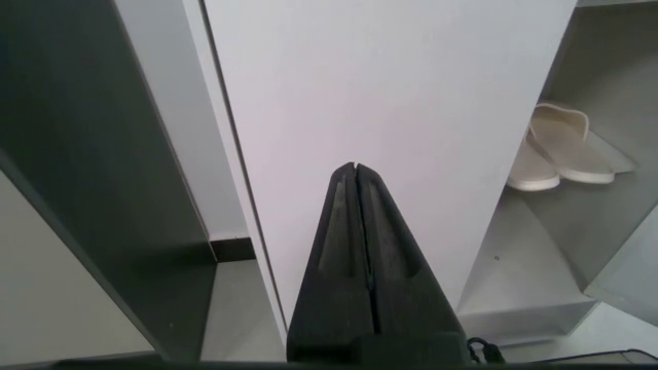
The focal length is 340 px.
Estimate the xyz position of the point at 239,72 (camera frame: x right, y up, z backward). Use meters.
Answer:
(-0.061, 0.081, -0.231)

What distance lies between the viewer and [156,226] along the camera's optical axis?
49.6cm

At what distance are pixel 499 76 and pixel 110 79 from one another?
1.405ft

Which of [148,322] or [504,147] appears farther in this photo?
[148,322]

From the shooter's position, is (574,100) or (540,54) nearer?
(540,54)

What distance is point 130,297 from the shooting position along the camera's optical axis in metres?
0.41

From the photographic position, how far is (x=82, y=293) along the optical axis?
0.38 m

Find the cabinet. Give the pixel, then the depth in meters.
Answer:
(524,283), 0.534 meters

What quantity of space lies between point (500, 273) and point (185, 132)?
1.864 feet

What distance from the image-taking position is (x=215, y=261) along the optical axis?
746 millimetres

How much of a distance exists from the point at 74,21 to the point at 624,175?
0.68m

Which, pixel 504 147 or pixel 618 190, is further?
pixel 618 190

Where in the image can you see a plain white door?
(391, 93)

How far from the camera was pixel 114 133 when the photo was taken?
1.341 feet

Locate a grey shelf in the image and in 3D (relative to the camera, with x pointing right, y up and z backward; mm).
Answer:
[590,210], at (391, -30, -495)

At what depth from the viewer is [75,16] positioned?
354mm

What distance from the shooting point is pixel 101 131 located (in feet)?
1.25

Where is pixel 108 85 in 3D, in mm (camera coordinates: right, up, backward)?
(-265, 126, -402)

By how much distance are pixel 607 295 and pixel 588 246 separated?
0.07 metres

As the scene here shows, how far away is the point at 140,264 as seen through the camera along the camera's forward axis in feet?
1.45
